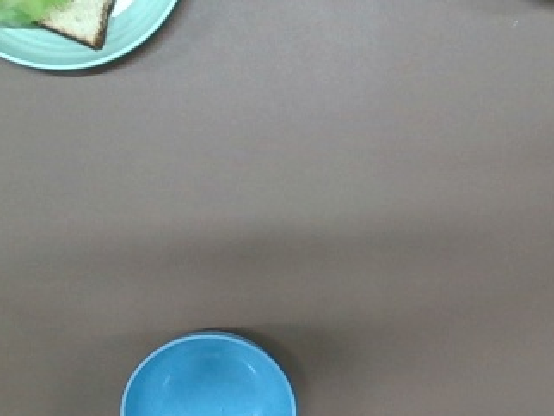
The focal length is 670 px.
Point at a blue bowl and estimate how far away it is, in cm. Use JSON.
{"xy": [210, 404], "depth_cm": 56.1}
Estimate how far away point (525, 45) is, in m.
0.519
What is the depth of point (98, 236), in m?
0.532
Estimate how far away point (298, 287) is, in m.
0.552
